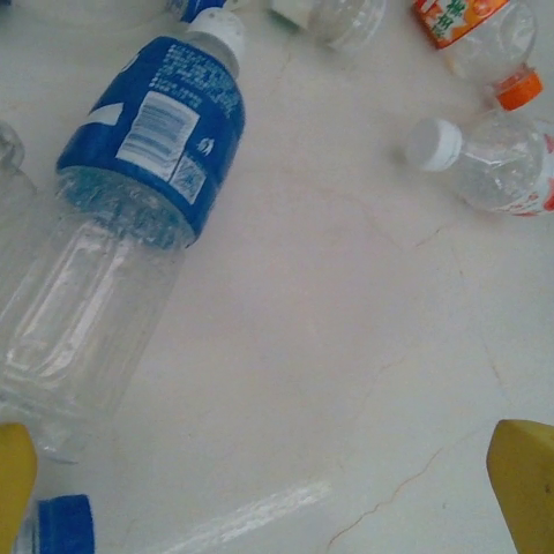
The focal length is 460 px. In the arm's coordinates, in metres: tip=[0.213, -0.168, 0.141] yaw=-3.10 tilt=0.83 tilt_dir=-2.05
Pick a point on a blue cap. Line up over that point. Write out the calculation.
Blue cap: at (65, 516)
Where the gripper would land: (127, 416)
Offset right in the image ≈ -0.027 m
Offset up in the image ≈ -0.030 m
Image right, in the arm's axes = (cos(yaw), sin(yaw)) = (cos(-3.10), sin(-3.10)) = (-0.999, -0.042)
Image up, in the arm's axes = (-sin(yaw), cos(yaw)) = (0.042, -0.999)
Move = offset right × image right + offset up × image up = -0.027 × (-0.999, -0.042) + (-0.030) × (0.042, -0.999) = (0.026, 0.031) m
New position = tip + move = (0.213, -0.168) + (0.026, 0.031) = (0.239, -0.137) m
Length of the move = √(0.026² + 0.031²) = 0.040 m
Lined up before moving (within 0.02 m)? 0.040 ≥ 0.02, so no
